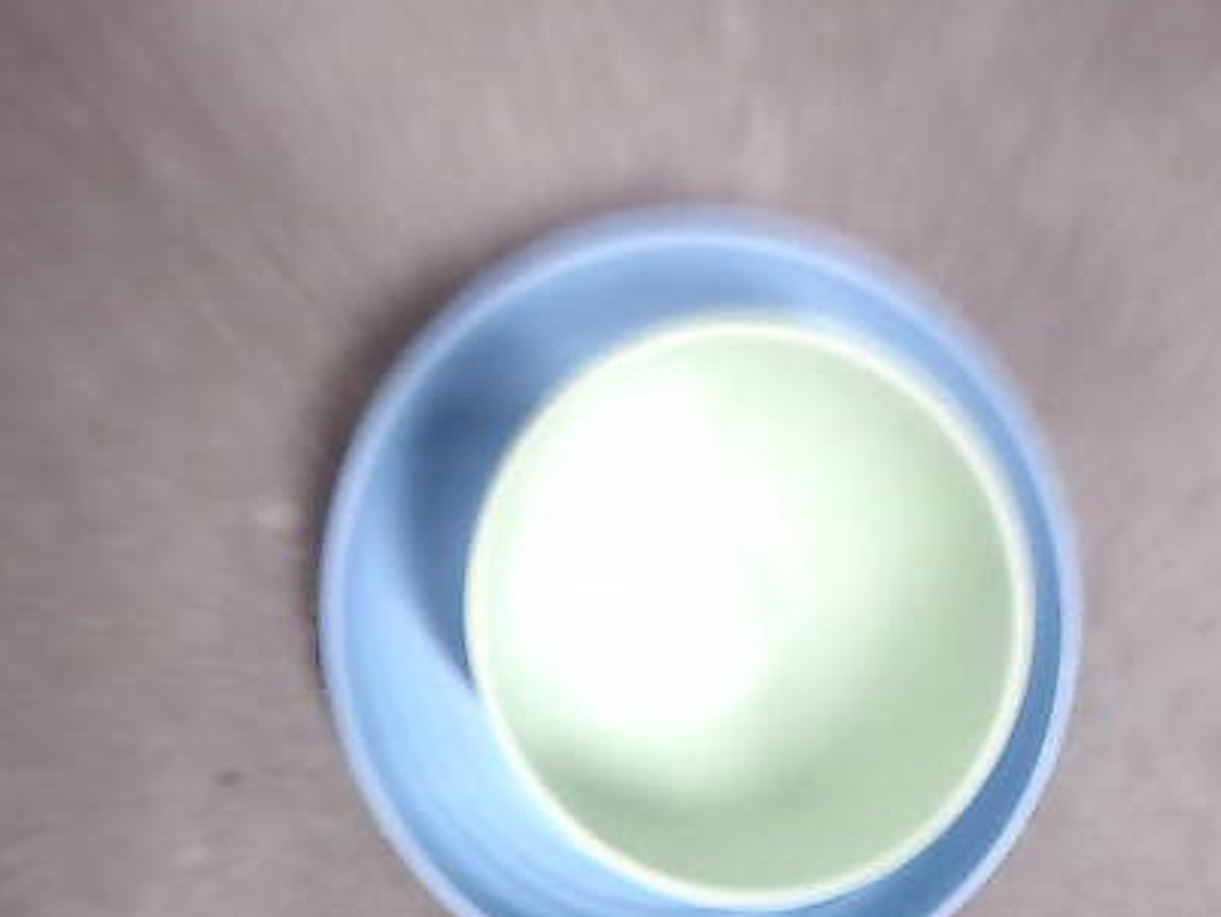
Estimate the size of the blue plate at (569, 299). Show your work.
Actual size ~ 20.5 cm
Edges: (422, 334), (976, 887)
Apparent size = sqrt((976 - 422)**2 + (887 - 334)**2) = 783 px
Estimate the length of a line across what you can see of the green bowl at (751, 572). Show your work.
Actual size ~ 13.9 cm
Edges: (545, 405), (955, 815)
Apparent size = sqrt((955 - 545)**2 + (815 - 405)**2) = 580 px
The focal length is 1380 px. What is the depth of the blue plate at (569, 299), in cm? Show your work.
Depth = focal length * actual size / apparent size = 1380 * 20.5 / 783 = 36.1 cm
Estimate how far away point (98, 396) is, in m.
0.353
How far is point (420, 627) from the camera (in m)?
0.358
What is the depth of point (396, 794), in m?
0.347
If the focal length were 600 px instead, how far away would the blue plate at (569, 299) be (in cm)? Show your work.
Depth = focal length * actual size / apparent size = 600 * 20.5 / 783 = 15.7 cm
